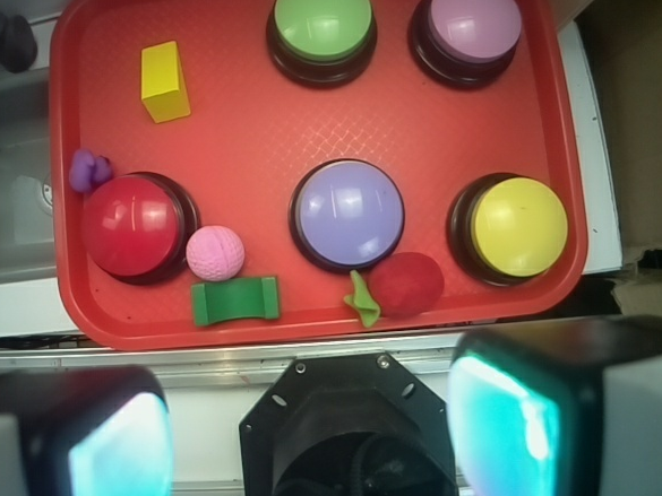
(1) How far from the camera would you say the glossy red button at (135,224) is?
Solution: The glossy red button at (135,224) sits about 0.28 metres away.
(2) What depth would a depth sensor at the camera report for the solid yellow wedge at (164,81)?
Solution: The depth is 0.30 metres.
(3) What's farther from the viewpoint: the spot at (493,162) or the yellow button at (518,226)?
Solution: Probably the spot at (493,162).
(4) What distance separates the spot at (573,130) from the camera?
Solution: It's roughly 0.33 metres from the lens.
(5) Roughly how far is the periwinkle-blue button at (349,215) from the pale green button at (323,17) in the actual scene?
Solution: Roughly 0.16 metres in a straight line.
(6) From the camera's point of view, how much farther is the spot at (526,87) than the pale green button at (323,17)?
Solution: Depth difference is 0.05 metres.
